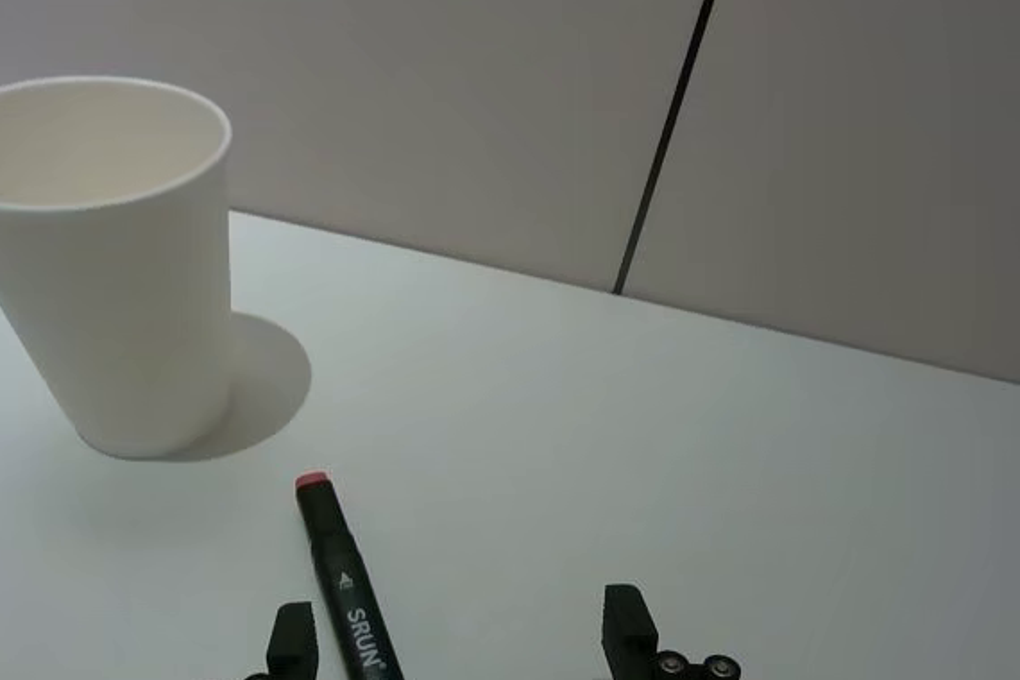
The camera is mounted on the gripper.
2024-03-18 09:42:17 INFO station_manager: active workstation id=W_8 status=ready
Length of the object seen at x=99, y=281? A rough figure will do.
Answer:
148 millimetres
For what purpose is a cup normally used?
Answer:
A cup is normally used for holding beverages for drinking.
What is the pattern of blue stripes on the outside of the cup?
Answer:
The cup has no blue stripes, as its exterior is plain white.
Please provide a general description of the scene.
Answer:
A plain white cup and a dark marker with a reddish end rest on a smooth, pale surface. Behind them is a greyish panelled background divided by a dark line, and the two black fingers of a gripper are visible at the bottom edge.
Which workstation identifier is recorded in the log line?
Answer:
The recorded workstation identifier is W_8.
